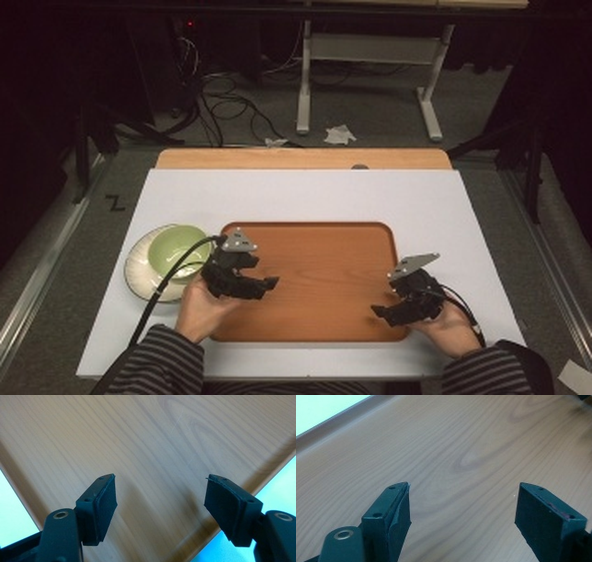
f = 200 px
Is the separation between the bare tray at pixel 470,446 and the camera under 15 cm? No
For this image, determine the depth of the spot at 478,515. Around 17.9 cm
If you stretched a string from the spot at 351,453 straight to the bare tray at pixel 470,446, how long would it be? Around 11.9 cm
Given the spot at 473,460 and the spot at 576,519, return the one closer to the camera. The spot at 576,519
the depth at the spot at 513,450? Around 22.0 cm
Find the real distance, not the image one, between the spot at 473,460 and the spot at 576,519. Around 14.3 cm
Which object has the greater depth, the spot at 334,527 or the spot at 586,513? The spot at 586,513
